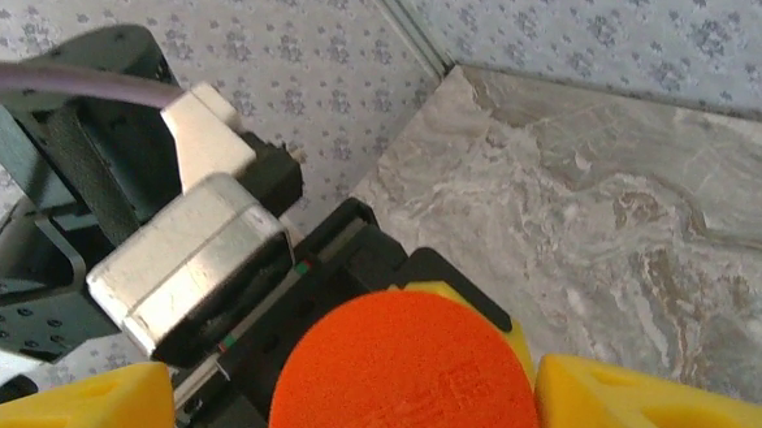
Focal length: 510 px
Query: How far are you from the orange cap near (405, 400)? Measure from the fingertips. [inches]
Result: approximately 0.4 in
